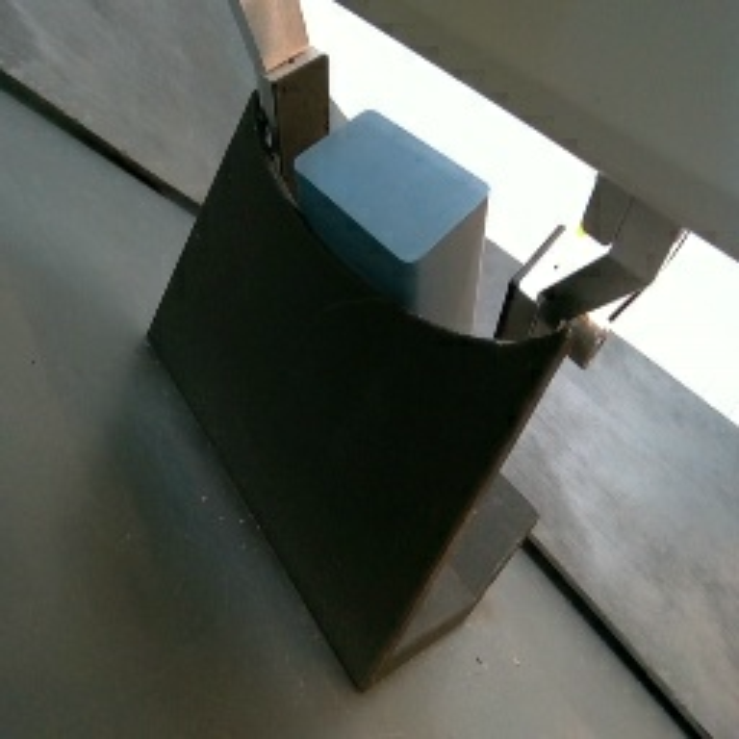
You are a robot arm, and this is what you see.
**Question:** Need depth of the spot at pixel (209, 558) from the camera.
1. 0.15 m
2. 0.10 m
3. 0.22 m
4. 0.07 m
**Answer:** 2

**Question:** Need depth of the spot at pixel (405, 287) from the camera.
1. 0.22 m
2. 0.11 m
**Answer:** 2

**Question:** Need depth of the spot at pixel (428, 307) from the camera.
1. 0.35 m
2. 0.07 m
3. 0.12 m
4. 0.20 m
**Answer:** 3

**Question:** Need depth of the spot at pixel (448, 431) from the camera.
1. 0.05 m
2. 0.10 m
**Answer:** 2

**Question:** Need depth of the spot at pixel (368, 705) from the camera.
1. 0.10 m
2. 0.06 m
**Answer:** 1

